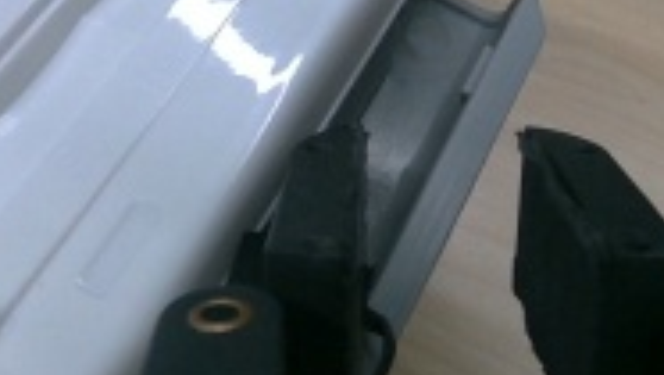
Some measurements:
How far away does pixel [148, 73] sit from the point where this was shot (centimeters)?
~10.5 cm
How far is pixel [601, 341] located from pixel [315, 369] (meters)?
~0.028 m
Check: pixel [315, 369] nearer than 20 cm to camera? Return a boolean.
true
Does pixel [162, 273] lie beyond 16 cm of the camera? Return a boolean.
false
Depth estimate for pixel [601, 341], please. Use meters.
~0.075 m
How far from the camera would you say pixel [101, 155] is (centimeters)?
~9.7 cm
